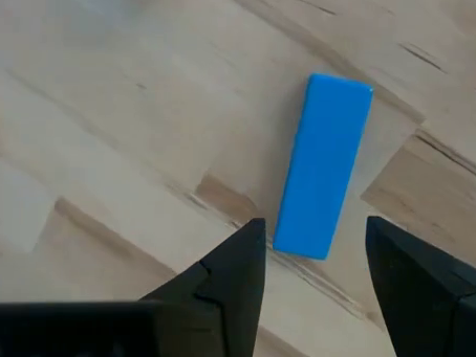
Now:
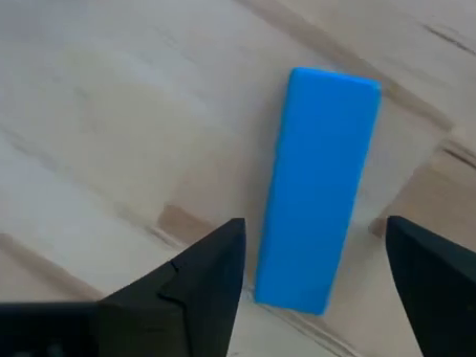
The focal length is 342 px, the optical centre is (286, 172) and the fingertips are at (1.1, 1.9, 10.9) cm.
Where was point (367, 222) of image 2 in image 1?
[360, 191]
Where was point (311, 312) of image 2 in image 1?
[315, 257]
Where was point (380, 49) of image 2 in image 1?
[370, 61]
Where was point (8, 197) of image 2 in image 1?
[71, 167]
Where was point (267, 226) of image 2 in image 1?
[286, 197]
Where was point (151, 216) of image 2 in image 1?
[191, 186]
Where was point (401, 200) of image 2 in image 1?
[386, 174]
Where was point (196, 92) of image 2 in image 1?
[232, 89]
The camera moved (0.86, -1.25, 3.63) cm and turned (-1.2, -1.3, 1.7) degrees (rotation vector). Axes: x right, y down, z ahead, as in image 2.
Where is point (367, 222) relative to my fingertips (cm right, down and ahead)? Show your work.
Match in image 1: (360, 191)
Lens distortion: small
With the camera's turn undone = (360, 191) rotated by (1.2, 1.3, -1.7) degrees = (369, 182)
Disparity in y = 182 − 222 = -40 px
Pixels from centre = 182 − 172 = 10 px
Depth = (focal length × move down − pixels from centre × move ahead) ÷ disparity = (342 × (-1.25) − 10 × 3.63) ÷ (-40) = (-427.5 − 36.3) ÷ (-40) = -463.8 ÷ (-40) = 11.6 cm
Right of the camera = (x − centre x) × depth ÷ focal length = (367 − 286) × 11.6 ÷ 342 = 2.7 cm
Down from the camera = (y − centre y) × depth ÷ focal length = (222 − 172) × 11.6 ÷ 342 = 1.7 cm
Offset = (right, down, depth) − fingertips = (2.7, 1.7, 11.6) − (1.1, 1.9, 10.9) = (1.6, -0.2, 0.7) cm
Is that point where the fingertips would close? maybe
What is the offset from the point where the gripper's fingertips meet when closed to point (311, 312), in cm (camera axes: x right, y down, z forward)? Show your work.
Match in image 1: (315, 257)
Lens distortion: small
With the camera's turn undone = (315, 257) rotated by (1.2, 1.3, -1.7) degrees = (325, 249)
Disparity in y = 249 − 312 = -63 px
Pixels from centre = 249 − 172 = 77 px
Depth = (focal length × move down − pixels from centre × move ahead) ÷ disparity = (342 × (-1.25) − 77 × 3.63) ÷ (-63) = (-427.5 − 279.51) ÷ (-63) = -707.01 ÷ (-63) = 11.2 cm
Right of the camera = (x − centre x) × depth ÷ focal length = (311 − 286) × 11.2 ÷ 342 = 0.8 cm
Down from the camera = (y − centre y) × depth ÷ focal length = (312 − 172) × 11.2 ÷ 342 = 4.6 cm
Offset = (right, down, depth) − fingertips = (0.8, 4.6, 11.2) − (1.1, 1.9, 10.9) = (-0.3, 2.7, 0.3) cm
Is that point where the fingertips would close? no
